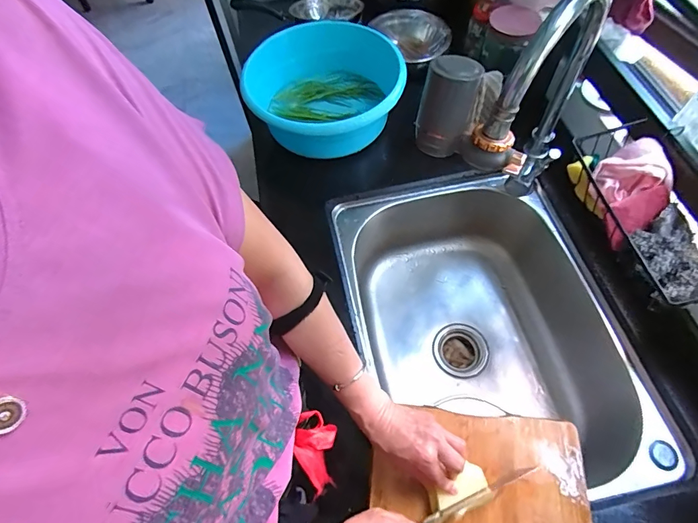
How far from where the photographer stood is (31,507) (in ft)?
0.571

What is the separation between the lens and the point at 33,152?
18.6 centimetres

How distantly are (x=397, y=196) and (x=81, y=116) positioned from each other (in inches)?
24.56

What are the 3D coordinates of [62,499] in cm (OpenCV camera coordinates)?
(-13.0, 10.8, 18.3)

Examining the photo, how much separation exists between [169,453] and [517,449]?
0.474 meters

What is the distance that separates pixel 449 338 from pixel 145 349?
73.7 centimetres

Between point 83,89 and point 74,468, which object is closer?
point 74,468

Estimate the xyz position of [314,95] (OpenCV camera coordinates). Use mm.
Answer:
(-77, -369, 890)

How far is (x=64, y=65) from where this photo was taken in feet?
0.671

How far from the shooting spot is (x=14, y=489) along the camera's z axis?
169mm

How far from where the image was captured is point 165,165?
25.4cm

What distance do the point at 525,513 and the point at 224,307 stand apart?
47.8 cm

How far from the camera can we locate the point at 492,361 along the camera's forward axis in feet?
2.662

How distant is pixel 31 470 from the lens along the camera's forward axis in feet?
0.571

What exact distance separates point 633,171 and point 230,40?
1.138 m

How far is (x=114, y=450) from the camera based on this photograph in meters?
0.203

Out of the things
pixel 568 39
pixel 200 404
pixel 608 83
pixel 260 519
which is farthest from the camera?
pixel 568 39

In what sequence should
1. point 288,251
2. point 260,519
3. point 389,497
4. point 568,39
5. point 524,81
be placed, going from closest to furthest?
point 260,519
point 288,251
point 524,81
point 389,497
point 568,39

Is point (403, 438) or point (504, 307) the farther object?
point (504, 307)

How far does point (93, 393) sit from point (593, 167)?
60.6cm

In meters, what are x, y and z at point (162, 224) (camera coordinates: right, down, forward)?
(-0.109, -0.022, 0.235)

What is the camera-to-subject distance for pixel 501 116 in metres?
0.450

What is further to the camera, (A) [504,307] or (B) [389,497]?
(A) [504,307]
